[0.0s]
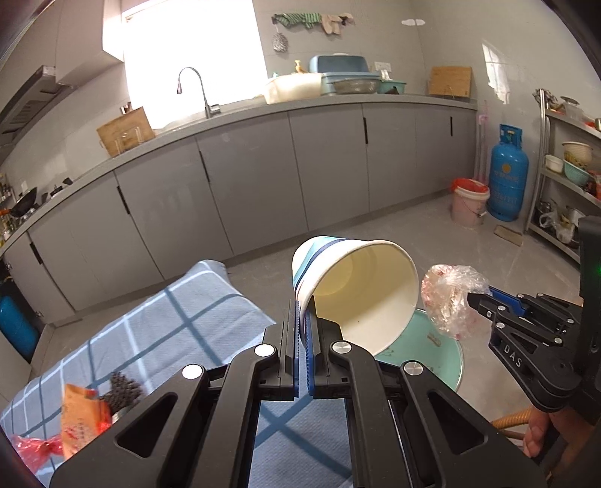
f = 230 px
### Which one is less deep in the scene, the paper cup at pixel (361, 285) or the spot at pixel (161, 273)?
the paper cup at pixel (361, 285)

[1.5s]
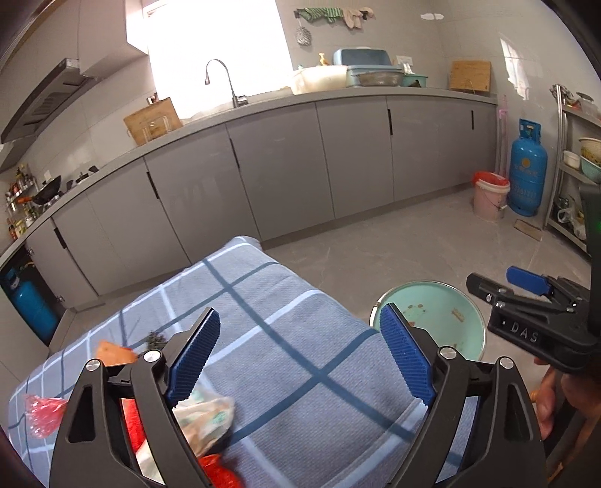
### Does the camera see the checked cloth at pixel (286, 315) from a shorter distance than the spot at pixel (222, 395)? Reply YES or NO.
NO

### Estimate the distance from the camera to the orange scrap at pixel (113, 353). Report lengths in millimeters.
approx. 149 millimetres

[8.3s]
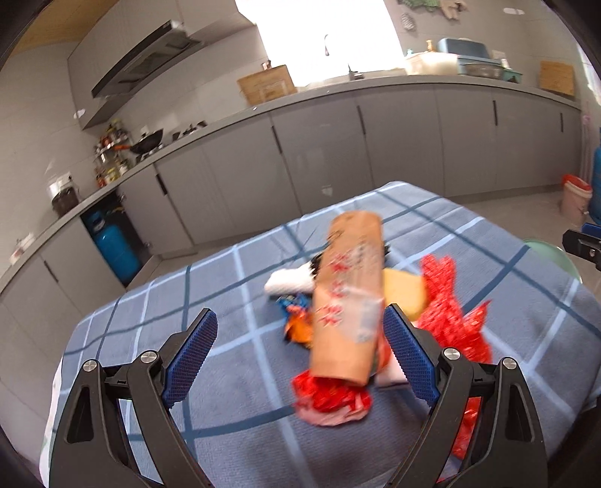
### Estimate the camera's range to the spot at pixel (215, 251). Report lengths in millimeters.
approx. 1527 millimetres

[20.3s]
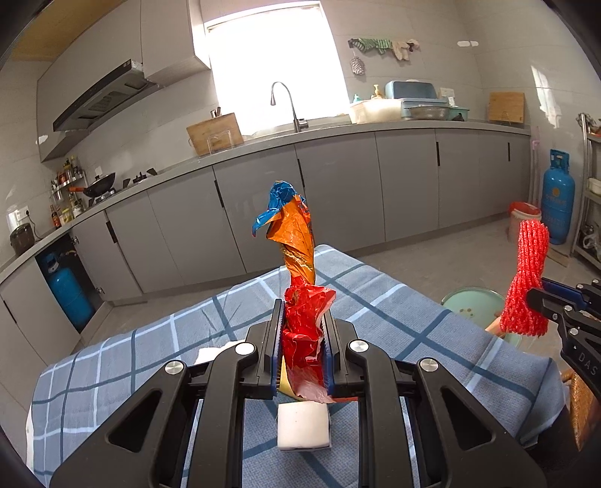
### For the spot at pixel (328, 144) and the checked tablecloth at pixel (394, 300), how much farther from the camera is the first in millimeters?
approx. 712 millimetres

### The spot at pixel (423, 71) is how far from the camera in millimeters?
approx. 1310 millimetres

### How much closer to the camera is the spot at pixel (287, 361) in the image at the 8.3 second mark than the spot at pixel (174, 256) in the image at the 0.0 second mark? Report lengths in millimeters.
864 millimetres

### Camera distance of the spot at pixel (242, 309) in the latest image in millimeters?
approx. 407 millimetres

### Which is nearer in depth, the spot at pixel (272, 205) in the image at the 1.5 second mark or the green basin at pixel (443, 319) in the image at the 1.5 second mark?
the green basin at pixel (443, 319) in the image at the 1.5 second mark

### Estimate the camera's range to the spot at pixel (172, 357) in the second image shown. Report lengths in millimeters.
approx. 68 millimetres

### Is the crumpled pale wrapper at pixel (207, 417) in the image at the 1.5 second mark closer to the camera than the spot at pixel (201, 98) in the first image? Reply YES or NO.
YES

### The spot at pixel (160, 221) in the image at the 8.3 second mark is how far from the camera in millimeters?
approx. 1453 millimetres

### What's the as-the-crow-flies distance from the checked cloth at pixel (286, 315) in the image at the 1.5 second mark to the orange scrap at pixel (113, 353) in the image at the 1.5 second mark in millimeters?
approx. 214 millimetres

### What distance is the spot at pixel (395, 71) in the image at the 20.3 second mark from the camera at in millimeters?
approx. 1325 millimetres

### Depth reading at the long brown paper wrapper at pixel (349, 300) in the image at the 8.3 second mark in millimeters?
approx. 183 millimetres

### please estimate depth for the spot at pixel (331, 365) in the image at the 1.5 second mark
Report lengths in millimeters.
approx. 221 millimetres

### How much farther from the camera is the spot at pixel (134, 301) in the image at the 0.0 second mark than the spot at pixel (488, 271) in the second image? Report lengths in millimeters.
288 millimetres

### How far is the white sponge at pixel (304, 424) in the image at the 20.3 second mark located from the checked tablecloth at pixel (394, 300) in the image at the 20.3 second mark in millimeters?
approx. 245 millimetres

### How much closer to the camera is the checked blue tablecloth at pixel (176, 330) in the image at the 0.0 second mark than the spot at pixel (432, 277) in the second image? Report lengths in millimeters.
587 millimetres

